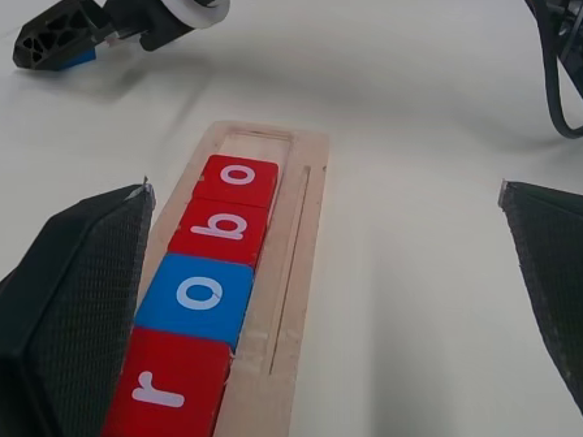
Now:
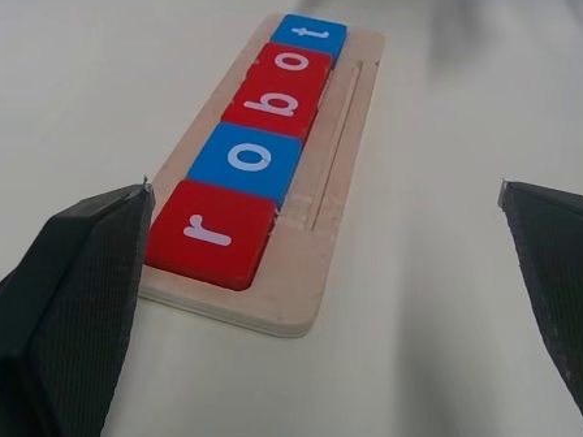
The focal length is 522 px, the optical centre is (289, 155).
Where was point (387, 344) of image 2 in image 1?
out of view
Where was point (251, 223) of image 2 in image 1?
[205, 374]
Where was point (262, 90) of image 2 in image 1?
[209, 211]
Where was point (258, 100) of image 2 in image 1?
[205, 224]
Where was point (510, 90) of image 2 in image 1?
[455, 184]
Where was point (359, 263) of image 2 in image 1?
[322, 403]
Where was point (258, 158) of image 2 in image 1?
[208, 293]
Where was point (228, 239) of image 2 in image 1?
[181, 399]
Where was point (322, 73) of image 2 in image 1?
[269, 185]
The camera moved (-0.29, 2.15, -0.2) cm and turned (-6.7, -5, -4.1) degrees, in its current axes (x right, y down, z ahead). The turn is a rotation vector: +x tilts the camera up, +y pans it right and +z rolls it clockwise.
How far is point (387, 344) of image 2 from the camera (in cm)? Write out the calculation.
Match in image 1: out of view, so can't triangulate
Depth by eye ≈ 13.4 cm
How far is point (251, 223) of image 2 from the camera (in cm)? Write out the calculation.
Match in image 1: (205, 374)
Lens distortion: small
Corrected for the turn = (205, 374) rotated by (6.7, 5, 4.1) degrees = (241, 299)
Parallax in y = 299 − 223 = 76 px
Pixels from centre = 299 − 155 = 144 px
Depth = (focal length × move down − pixels from centre × move ahead) / parallax = (522 × 2.15 − 144 × (-0.2)) / 76 = (1122.3 − (-28.8)) / 76 = 1151.1 / 76 = 15.1 cm
